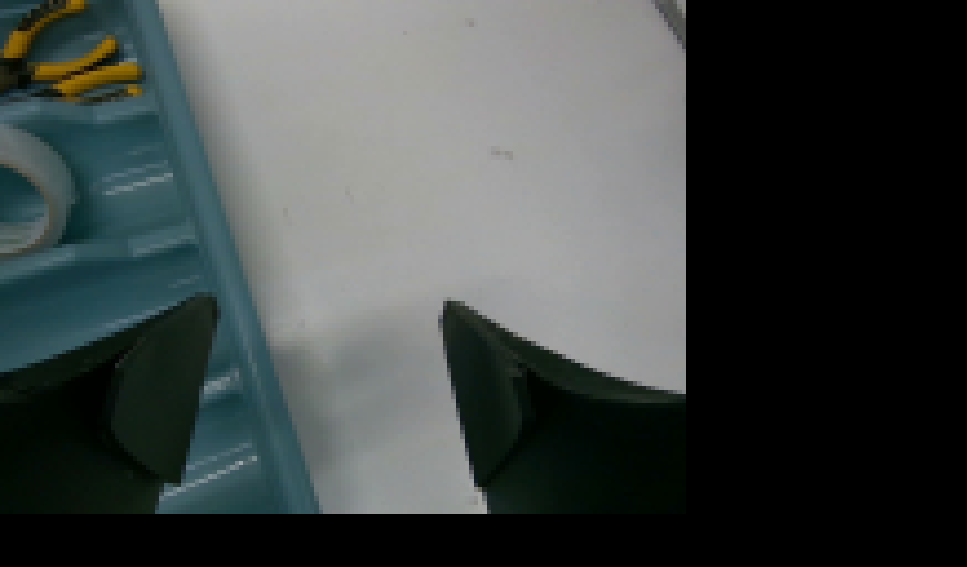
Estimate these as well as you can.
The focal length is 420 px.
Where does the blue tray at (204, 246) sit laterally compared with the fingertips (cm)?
left 9.4
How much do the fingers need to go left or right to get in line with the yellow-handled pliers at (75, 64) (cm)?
left 24.2
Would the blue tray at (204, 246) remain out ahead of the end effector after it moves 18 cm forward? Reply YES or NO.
NO.
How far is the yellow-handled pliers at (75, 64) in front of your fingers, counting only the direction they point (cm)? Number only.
29.7
